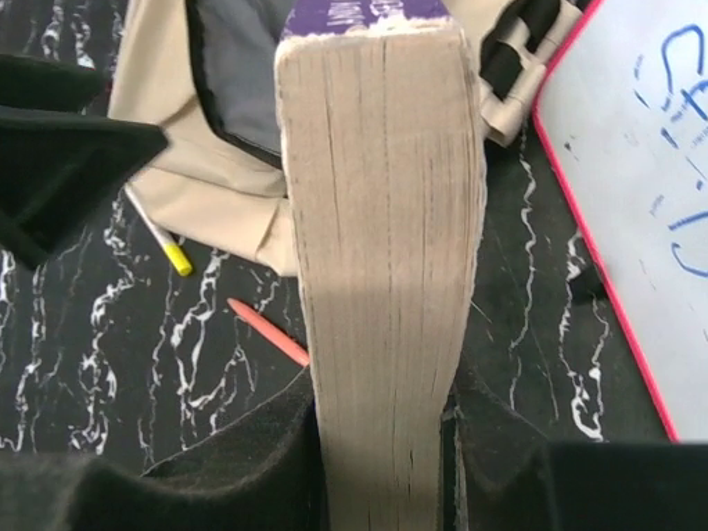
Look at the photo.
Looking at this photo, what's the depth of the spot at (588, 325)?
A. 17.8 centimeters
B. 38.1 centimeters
B.

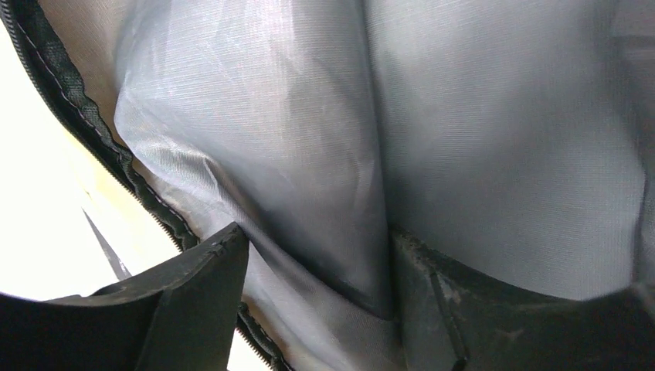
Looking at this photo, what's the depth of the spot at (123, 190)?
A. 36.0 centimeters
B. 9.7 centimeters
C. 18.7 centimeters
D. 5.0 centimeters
C.

